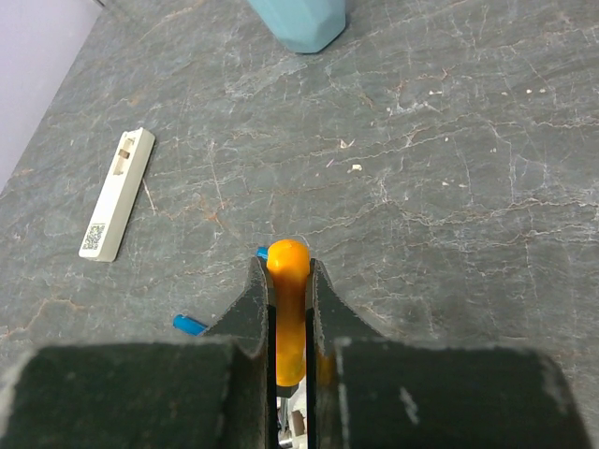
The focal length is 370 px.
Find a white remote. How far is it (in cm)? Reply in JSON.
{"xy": [110, 214], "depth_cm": 36.4}
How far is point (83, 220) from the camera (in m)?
0.425
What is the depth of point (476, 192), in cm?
22.0
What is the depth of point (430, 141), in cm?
24.7
